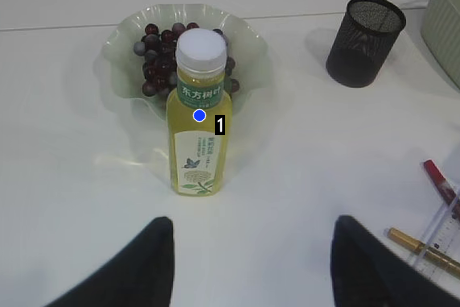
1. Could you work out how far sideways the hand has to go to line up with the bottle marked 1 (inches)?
Left by 1.8 inches.
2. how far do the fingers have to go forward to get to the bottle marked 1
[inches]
9.2 inches.
